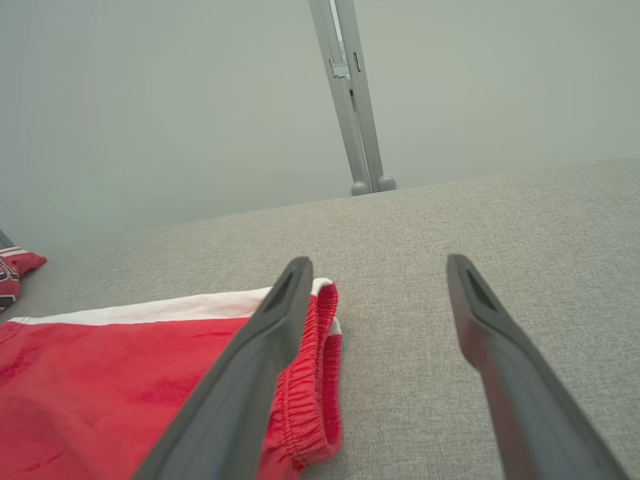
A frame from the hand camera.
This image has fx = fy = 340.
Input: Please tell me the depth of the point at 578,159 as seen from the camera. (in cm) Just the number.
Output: 64.0
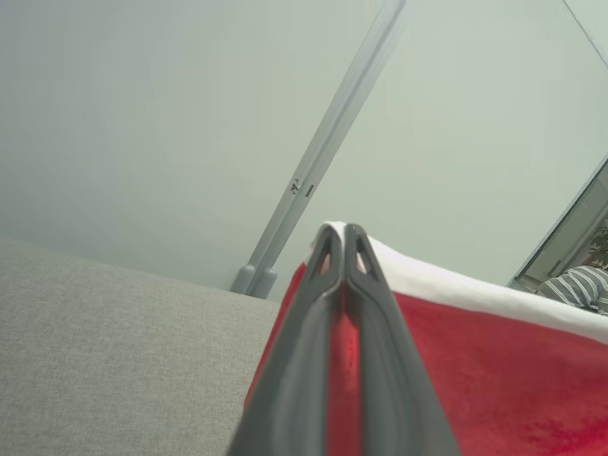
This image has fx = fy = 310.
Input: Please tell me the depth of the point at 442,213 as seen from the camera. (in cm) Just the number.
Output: 88.2
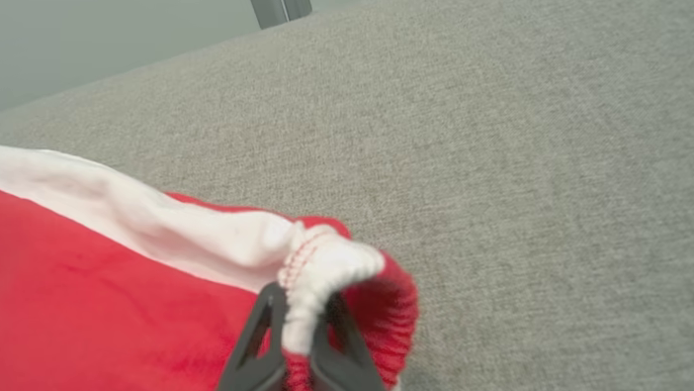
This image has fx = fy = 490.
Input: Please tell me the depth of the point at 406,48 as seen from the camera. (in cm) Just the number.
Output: 23.4
